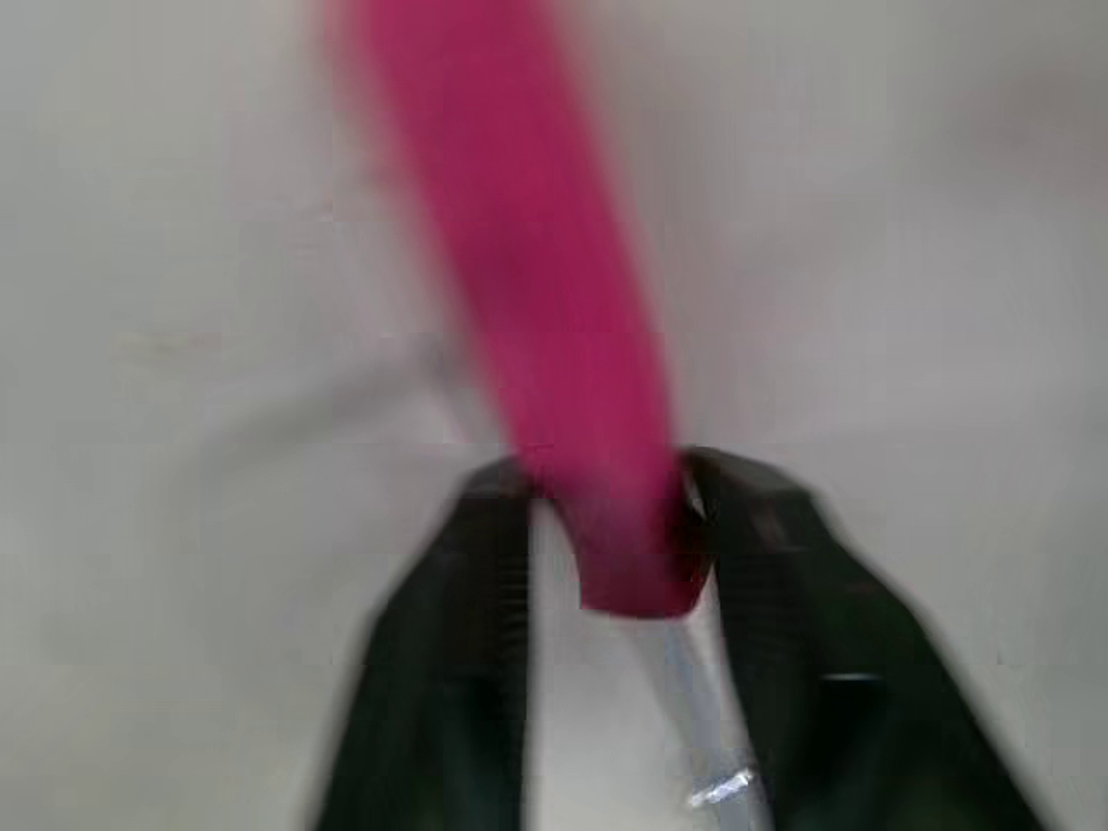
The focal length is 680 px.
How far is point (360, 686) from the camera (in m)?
0.062
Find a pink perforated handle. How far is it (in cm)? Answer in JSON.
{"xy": [502, 203], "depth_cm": 7.3}
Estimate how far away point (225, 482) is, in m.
0.095
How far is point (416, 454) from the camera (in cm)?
9.2
